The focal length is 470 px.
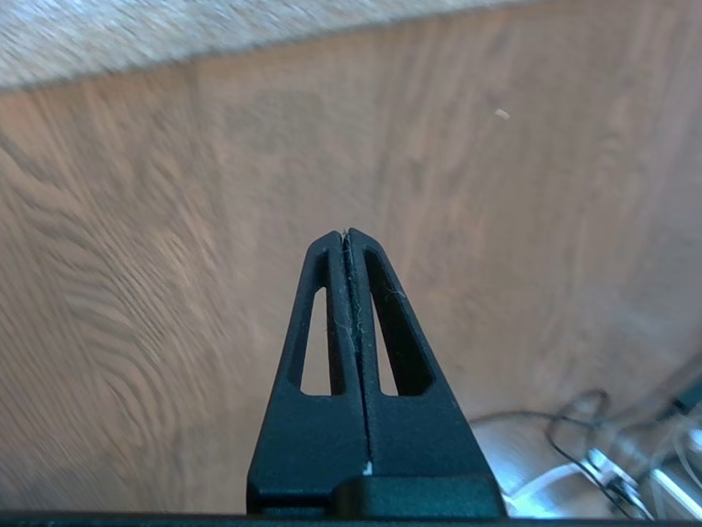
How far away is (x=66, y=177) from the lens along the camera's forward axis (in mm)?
275

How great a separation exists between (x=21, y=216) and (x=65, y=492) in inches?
10.89

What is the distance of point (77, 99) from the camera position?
257 millimetres

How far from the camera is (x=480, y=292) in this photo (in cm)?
51.7

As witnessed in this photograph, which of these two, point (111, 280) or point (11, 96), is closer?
point (11, 96)

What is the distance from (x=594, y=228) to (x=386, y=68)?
34.3 cm

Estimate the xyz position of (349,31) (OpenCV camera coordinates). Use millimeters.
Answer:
(-2, -151, 309)

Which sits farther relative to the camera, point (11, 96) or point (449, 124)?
point (449, 124)

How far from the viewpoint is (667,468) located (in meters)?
0.924

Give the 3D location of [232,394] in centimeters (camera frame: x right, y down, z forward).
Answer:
(-11.1, 12.3, 43.1)

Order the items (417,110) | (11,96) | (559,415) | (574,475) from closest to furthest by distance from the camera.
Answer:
1. (11,96)
2. (417,110)
3. (559,415)
4. (574,475)

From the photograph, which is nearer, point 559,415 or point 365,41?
point 365,41

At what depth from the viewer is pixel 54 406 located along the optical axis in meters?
0.354

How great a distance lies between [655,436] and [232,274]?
0.939 m

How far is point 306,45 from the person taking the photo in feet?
0.988

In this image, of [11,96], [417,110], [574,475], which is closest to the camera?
[11,96]

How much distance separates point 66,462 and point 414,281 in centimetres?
35.4

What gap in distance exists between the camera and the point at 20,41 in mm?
227

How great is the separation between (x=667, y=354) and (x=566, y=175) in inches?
20.13

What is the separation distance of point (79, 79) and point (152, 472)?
1.181 feet

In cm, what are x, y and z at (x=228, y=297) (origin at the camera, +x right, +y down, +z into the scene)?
(-10.0, 2.8, 37.4)

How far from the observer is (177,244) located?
33.1 cm

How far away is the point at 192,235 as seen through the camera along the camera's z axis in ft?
1.092
